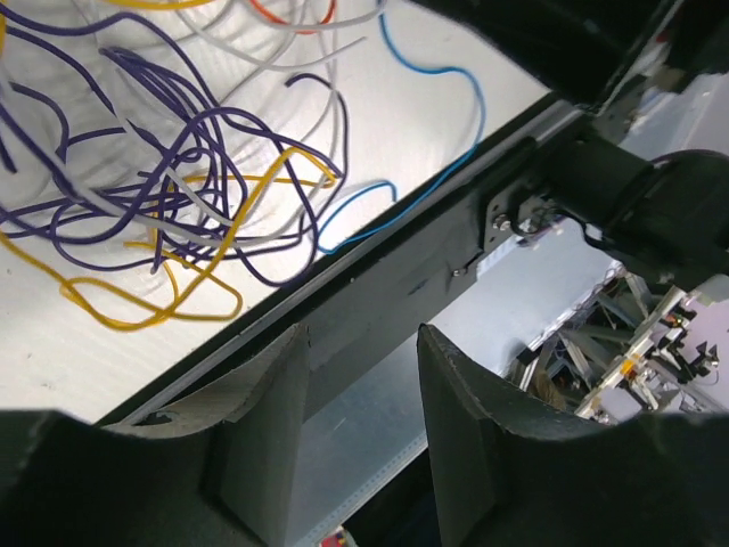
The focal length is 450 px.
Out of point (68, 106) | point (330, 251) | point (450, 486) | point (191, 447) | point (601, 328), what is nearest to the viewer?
point (191, 447)

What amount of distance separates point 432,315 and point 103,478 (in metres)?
0.385

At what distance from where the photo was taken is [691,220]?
0.291 meters

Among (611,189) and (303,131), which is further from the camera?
(611,189)

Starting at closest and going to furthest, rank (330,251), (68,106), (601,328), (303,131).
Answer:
(68,106), (303,131), (330,251), (601,328)

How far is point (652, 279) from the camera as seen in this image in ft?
1.029

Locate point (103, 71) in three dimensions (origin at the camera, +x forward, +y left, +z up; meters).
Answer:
(0.137, 0.080, 0.067)

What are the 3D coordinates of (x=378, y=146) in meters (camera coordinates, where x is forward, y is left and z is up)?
(0.237, -0.009, 0.074)

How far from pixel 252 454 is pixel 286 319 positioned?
21.4 cm

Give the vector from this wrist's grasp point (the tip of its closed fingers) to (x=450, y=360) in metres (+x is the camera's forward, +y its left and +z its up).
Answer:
(-0.043, -0.023, 0.000)

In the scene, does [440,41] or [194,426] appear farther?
[440,41]

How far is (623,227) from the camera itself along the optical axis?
324 mm

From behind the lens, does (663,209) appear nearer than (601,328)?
Yes

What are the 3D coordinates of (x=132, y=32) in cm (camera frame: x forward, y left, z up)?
(13.6, 7.0, 7.8)

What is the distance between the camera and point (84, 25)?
0.128 metres

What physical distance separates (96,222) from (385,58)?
0.462 feet

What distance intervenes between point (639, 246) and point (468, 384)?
0.290 m

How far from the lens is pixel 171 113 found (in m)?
0.158

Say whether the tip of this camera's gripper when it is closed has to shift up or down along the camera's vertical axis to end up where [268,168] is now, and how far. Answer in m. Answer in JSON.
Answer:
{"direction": "up", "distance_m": 0.070}

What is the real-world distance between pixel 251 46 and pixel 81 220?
0.089 meters

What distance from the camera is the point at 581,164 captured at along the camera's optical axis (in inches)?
13.71

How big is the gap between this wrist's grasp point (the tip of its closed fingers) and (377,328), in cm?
21.4

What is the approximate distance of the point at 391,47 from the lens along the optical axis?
200mm

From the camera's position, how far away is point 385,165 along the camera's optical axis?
251 millimetres

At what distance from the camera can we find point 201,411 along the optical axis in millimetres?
77

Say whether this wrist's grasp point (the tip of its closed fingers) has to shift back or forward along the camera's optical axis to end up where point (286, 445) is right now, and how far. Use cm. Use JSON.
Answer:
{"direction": "back", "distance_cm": 4.6}

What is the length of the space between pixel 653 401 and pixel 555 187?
348.3 cm
